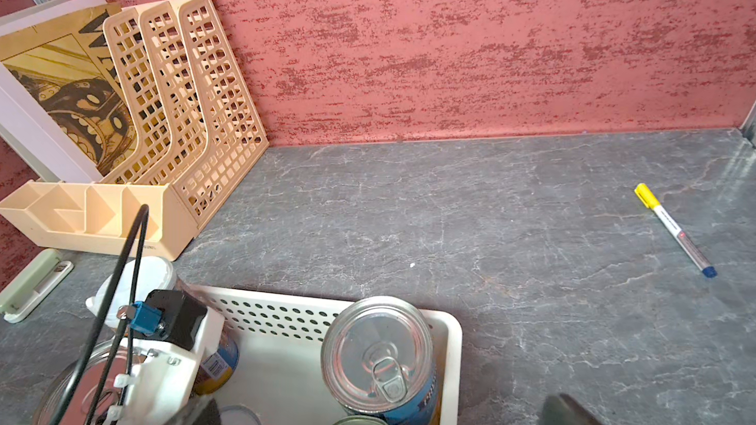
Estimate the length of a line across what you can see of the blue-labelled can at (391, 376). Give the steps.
Real size ≈ 7.7 cm
Opposite edges: (329, 389), (436, 368)
Apparent size = √((436 - 329)² + (389 - 368)²) = 109 px
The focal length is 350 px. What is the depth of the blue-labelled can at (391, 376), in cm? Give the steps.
Depth = focal length · real size / apparent size = 350 · 7.7 / 109 = 24.7 cm
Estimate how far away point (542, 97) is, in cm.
59.5
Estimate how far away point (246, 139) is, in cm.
68.6
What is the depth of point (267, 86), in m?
0.696
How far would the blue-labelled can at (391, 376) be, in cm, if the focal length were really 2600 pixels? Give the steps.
Depth = focal length · real size / apparent size = 2600 · 7.7 / 109 = 183.7 cm
